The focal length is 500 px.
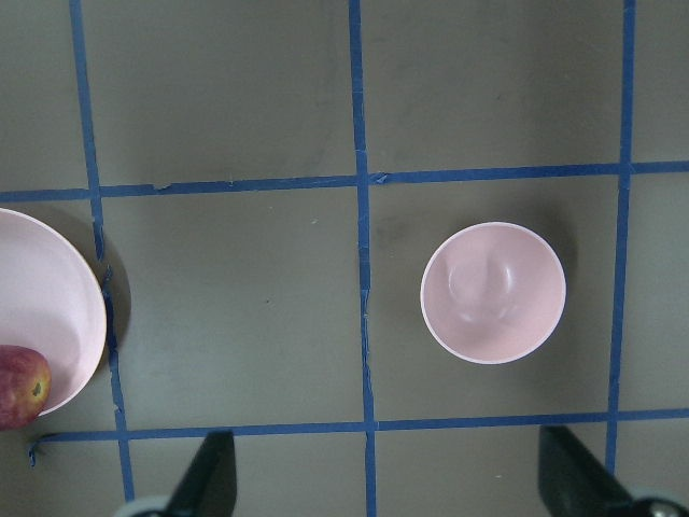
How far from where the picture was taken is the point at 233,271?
1.502ft

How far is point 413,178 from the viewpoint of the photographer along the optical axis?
44.4cm

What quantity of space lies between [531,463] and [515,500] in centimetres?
4.2

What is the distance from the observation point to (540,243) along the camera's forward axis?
0.399 m

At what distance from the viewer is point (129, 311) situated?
463 millimetres

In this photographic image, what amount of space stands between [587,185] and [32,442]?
576 mm

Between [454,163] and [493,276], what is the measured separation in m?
0.108

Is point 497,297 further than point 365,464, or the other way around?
point 365,464

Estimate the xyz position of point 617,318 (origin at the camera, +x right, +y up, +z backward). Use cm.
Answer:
(25.2, -5.4, -46.3)

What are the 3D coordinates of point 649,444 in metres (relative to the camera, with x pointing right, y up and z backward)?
(0.294, -0.178, -0.482)

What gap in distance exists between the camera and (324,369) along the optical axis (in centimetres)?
47.3

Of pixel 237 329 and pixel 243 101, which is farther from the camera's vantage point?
pixel 237 329

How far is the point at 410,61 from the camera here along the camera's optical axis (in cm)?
42.8

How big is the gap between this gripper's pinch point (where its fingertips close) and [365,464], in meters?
0.357

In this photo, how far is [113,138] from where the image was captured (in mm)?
440

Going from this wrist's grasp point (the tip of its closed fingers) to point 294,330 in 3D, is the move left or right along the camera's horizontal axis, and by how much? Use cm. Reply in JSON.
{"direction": "left", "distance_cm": 6.0}

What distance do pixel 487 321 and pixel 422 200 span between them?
0.411ft

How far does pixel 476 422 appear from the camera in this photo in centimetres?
48.1

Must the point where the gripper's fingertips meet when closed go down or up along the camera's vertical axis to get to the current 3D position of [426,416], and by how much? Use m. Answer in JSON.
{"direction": "down", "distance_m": 0.092}

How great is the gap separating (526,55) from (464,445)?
36.2cm

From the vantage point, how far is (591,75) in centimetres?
42.9

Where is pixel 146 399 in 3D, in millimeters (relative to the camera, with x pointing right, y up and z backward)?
(-190, -132, -477)

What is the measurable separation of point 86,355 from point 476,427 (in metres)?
0.372

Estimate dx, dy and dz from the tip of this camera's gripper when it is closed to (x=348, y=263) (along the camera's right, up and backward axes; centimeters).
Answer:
(-1.0, 5.5, -29.6)
